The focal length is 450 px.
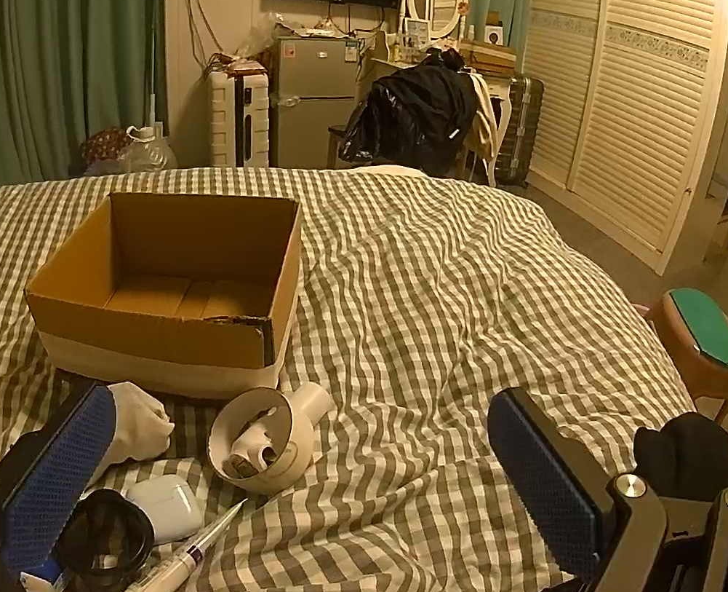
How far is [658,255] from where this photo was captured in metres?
2.00

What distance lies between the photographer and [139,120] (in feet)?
7.04

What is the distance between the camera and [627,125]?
80.00 inches

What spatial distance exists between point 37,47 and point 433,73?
203.1 cm

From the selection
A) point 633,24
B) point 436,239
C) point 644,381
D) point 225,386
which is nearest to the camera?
point 225,386

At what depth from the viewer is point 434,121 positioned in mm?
1430

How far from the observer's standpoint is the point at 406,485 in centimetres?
30.6

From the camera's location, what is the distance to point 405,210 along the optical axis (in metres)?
0.68

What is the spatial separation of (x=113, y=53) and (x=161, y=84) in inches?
14.26

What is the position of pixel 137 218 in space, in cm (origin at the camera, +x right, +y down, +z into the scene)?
(-25.2, -8.4, 45.1)

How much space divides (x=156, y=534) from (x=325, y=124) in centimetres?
215.1

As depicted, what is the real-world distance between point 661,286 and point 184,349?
90.66 inches

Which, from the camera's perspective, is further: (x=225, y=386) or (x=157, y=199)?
(x=157, y=199)

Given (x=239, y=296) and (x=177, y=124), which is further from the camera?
(x=177, y=124)

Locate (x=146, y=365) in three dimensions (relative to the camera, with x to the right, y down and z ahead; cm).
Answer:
(-17.3, 5.9, 32.9)

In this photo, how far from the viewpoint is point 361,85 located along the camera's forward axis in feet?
7.74

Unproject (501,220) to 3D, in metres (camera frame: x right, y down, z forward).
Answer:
(0.230, -0.119, 0.714)

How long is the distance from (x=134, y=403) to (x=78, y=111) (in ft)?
7.98

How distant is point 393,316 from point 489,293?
0.447 ft

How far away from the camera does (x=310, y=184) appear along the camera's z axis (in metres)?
0.72

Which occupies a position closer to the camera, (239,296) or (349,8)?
(239,296)

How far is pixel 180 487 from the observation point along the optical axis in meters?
0.28

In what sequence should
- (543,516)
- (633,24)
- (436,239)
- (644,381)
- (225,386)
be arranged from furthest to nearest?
(633,24), (436,239), (644,381), (225,386), (543,516)
